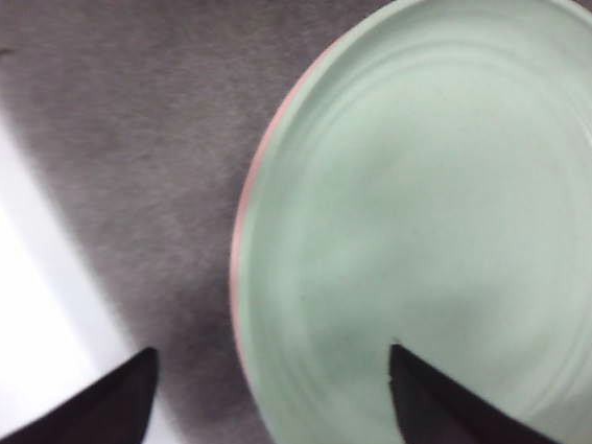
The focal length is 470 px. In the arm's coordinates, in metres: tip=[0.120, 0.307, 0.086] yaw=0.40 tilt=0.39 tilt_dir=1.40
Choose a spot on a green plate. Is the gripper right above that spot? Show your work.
Green plate: pixel (419, 211)
Going straight down, the gripper lands at: (248, 326)
Gap right in the picture ≈ 0.075 m
Gap up in the picture ≈ 0.043 m
Picture right, in the arm's axes = (cos(yaw), sin(yaw)) = (cos(0.40), sin(0.40)) = (0.921, 0.389)
Picture up, in the arm's axes = (-sin(yaw), cos(yaw)) = (-0.389, 0.921)
Move = gap right × picture right + gap up × picture up = 0.075 × (0.921, 0.389) + 0.043 × (-0.389, 0.921) = (0.052, 0.069) m
Target = tip + move = (0.120, 0.307) + (0.052, 0.069) = (0.172, 0.376) m
Length of the move = √(0.052² + 0.069²) = 0.086 m
Lined up (within 0.02 m)? 0.086 ≥ 0.02, so no
